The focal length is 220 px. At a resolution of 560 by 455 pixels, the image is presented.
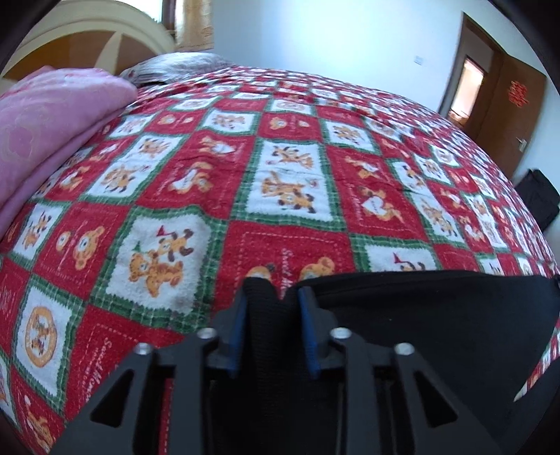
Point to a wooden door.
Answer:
(507, 112)

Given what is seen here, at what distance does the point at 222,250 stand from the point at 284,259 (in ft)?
0.141

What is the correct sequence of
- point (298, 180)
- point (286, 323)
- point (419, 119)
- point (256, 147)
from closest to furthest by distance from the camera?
point (286, 323) → point (298, 180) → point (256, 147) → point (419, 119)

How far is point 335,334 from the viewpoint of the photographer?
7.5 cm

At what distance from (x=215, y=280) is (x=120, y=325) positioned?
0.070m

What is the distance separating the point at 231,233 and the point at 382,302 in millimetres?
118

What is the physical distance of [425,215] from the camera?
0.663 feet

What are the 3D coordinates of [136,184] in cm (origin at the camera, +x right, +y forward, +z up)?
(-14.0, 18.1, 5.5)

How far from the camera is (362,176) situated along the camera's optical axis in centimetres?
23.0

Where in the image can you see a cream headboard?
[87,31]

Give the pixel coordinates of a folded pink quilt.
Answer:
(46, 133)

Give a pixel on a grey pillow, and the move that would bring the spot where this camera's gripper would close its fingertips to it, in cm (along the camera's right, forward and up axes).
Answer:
[174,68], offset (-38.3, 44.0, 69.3)

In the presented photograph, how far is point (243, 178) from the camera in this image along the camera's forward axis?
7.91 inches

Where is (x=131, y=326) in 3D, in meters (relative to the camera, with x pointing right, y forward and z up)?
(-0.085, 0.100, -0.053)

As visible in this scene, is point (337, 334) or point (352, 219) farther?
point (352, 219)

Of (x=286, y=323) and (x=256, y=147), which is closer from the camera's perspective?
(x=286, y=323)

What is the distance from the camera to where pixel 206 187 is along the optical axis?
0.607 ft

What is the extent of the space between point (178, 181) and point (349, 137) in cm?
26.0

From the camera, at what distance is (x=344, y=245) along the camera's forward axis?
15.8 centimetres

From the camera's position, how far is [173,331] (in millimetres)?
104

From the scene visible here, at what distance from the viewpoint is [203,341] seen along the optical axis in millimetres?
71
